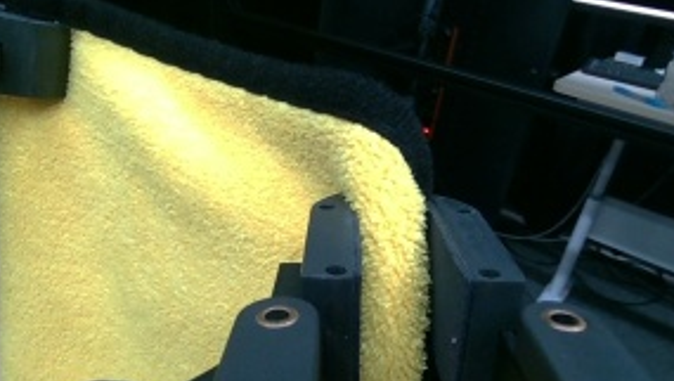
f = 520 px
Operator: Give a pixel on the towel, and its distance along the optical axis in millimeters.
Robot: x=192, y=233, 144 mm
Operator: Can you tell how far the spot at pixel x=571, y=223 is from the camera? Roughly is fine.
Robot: around 1823 mm
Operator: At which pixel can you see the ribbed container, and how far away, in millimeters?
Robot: not in view
